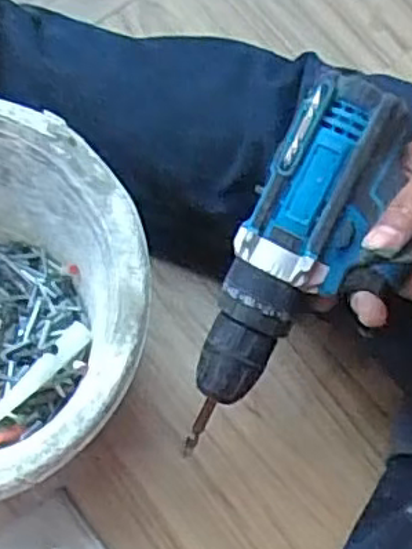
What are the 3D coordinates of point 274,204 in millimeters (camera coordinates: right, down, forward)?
(37, -38, 426)

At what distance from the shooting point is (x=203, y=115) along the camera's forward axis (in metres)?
0.531

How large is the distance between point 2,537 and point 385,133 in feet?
1.221

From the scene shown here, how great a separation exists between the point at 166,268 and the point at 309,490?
0.650ft

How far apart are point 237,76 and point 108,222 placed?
0.479ft

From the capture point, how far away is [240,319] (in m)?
0.435

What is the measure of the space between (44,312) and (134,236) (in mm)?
142

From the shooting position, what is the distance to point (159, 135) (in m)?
0.543

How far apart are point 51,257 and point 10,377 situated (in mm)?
95

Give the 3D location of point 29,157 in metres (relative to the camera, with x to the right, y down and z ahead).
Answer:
(-0.113, -0.074, 0.498)

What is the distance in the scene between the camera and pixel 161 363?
0.587 meters

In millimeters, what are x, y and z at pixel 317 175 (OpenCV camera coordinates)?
(60, -53, 422)

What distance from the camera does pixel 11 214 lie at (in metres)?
0.564

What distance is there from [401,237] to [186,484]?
0.859ft

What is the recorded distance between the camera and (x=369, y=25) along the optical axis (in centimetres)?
69.2

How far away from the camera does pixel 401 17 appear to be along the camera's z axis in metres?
0.695

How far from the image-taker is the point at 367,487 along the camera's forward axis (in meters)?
0.561

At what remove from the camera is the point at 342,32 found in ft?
2.267
